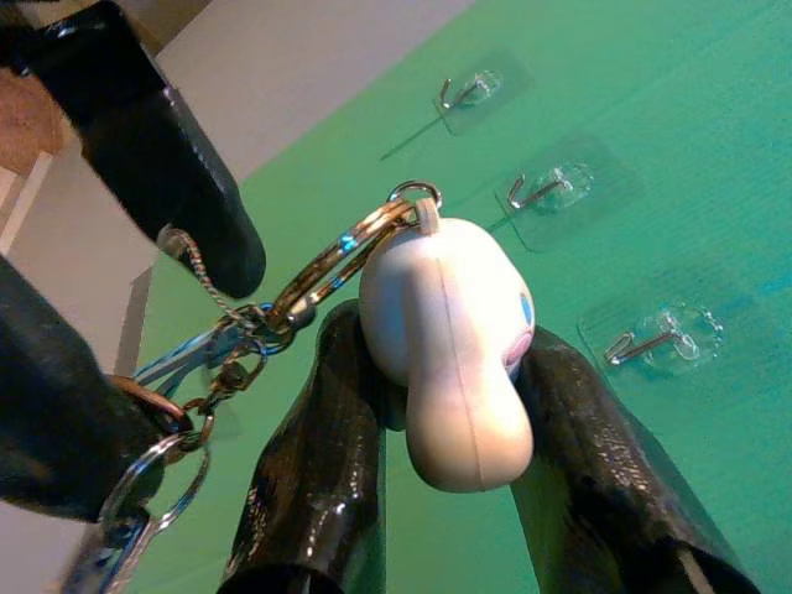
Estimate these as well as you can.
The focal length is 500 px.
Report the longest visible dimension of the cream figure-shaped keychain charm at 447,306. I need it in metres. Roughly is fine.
Approx. 0.04 metres
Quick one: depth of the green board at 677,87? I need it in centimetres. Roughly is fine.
Approx. 24 centimetres
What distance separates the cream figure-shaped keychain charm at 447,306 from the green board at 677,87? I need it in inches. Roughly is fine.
Approx. 10 inches
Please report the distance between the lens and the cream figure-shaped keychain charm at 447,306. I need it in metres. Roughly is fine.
Approx. 0.07 metres
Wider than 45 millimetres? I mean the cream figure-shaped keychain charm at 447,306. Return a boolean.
False
